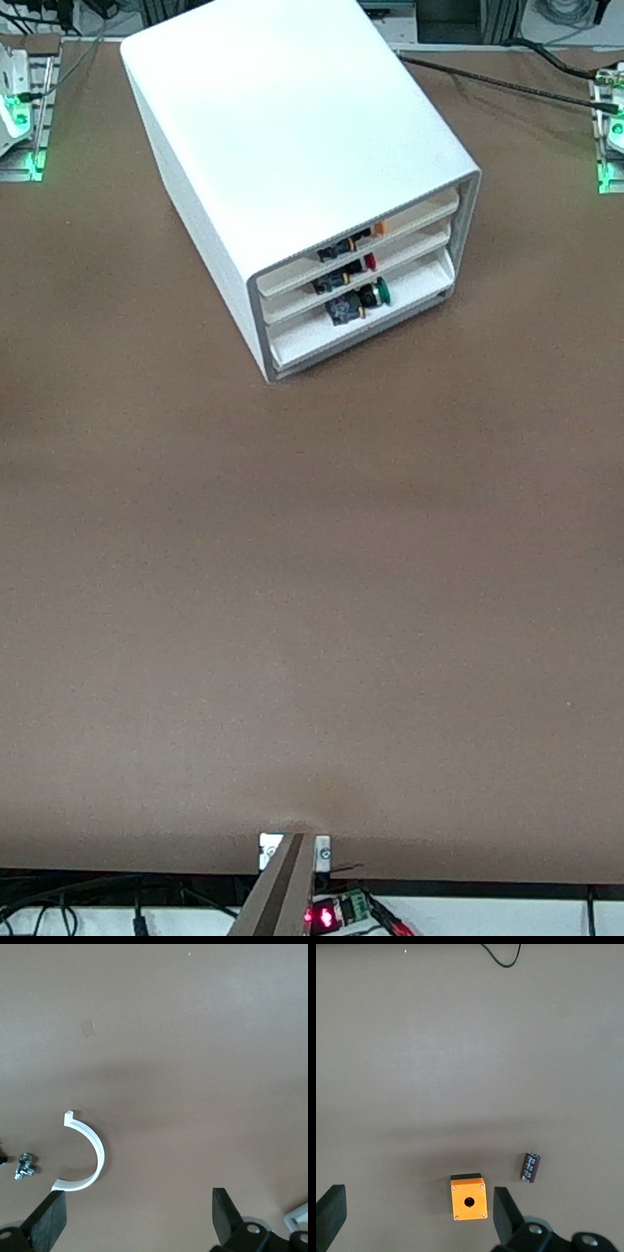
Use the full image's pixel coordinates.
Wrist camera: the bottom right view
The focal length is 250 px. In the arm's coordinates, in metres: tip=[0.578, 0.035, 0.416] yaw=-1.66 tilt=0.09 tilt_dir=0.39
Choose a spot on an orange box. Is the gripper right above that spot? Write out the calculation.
Orange box: at (469, 1199)
Where the gripper would land: (439, 1119)
Offset right in the image ≈ 0.063 m
Offset up in the image ≈ -0.167 m
Image right, in the arm's axes = (cos(yaw), sin(yaw)) = (cos(-1.66), sin(-1.66)) = (-0.089, -0.996)
Image up, in the arm's axes = (-sin(yaw), cos(yaw)) = (0.996, -0.089)
Move = offset right · image right + offset up · image up = 0.063 · (-0.089, -0.996) + (-0.167) · (0.996, -0.089) = (-0.172, -0.048) m
Target = tip + move = (0.578, 0.035) + (-0.172, -0.048) = (0.406, -0.013) m
Length of the move = √((-0.172)² + (-0.048)²) = 0.179 m
Lined up (within 0.02 m)? 0.179 ≥ 0.02, so no
